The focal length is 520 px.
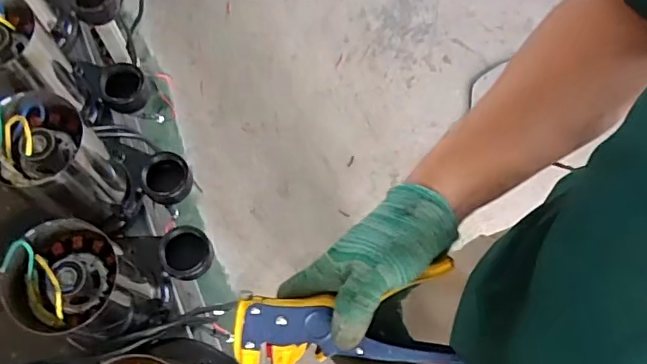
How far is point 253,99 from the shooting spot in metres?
1.509

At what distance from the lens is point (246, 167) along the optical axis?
4.706ft

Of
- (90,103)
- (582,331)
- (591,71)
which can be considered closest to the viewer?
(582,331)

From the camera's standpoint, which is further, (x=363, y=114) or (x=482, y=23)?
(x=482, y=23)

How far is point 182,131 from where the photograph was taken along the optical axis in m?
1.445

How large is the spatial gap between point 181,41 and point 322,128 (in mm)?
470

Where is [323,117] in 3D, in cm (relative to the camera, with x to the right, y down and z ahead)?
(-0.1, -18.7, 152.9)

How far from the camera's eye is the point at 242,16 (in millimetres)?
1536

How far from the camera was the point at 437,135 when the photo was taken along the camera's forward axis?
151.2cm

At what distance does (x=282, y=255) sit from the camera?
54.04 inches

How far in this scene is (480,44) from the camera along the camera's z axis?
168.1 centimetres

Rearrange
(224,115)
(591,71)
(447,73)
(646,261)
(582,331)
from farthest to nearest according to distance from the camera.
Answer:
1. (447,73)
2. (224,115)
3. (591,71)
4. (582,331)
5. (646,261)

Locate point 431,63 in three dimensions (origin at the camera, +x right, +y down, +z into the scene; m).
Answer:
(0.331, -0.367, 1.630)

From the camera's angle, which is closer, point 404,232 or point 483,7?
point 404,232

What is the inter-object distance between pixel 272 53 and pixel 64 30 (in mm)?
946

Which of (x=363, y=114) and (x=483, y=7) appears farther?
(x=483, y=7)

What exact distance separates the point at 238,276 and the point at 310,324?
3.226ft

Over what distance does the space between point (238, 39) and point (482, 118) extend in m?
1.236

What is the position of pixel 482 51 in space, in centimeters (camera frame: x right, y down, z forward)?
(49.9, -41.1, 166.8)

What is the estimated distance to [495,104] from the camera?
39.9 cm

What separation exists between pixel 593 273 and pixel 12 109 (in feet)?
1.550

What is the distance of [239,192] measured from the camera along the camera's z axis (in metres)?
1.405

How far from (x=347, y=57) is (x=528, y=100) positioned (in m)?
1.310
